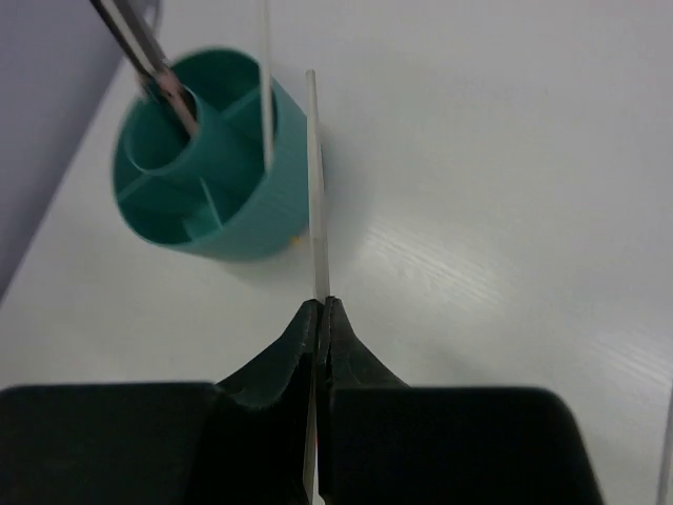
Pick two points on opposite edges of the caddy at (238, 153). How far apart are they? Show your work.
Real size ~ 14.2 cm
Endpoints: (113, 157), (307, 152)
Size in the image = sqrt((307 - 113)**2 + (157 - 152)**2) = 194 px
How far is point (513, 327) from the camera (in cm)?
27.9
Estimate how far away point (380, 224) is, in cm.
32.9
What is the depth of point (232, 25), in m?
0.43
